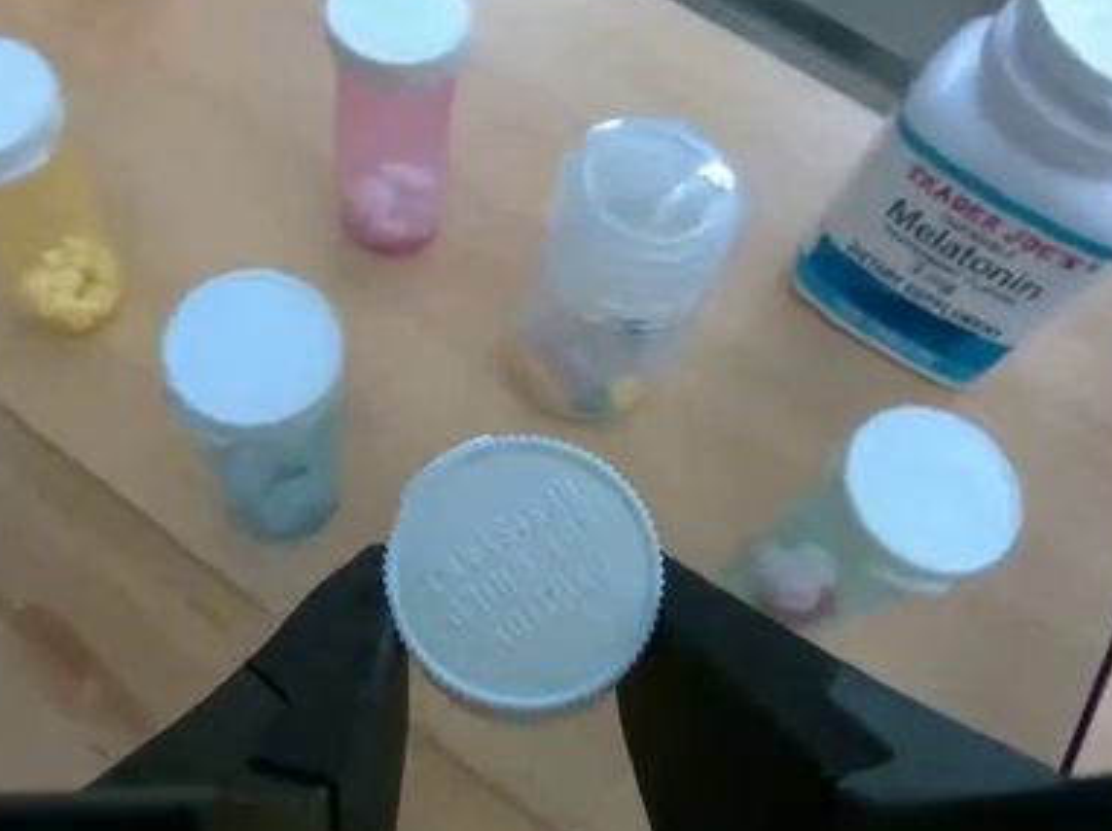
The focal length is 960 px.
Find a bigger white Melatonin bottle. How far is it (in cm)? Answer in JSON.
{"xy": [1046, 153], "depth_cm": 15.9}
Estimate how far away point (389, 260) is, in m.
0.221
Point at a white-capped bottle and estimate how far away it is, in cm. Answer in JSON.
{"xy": [518, 572], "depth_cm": 9.0}
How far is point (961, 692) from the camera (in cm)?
18.8
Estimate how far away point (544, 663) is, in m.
0.087
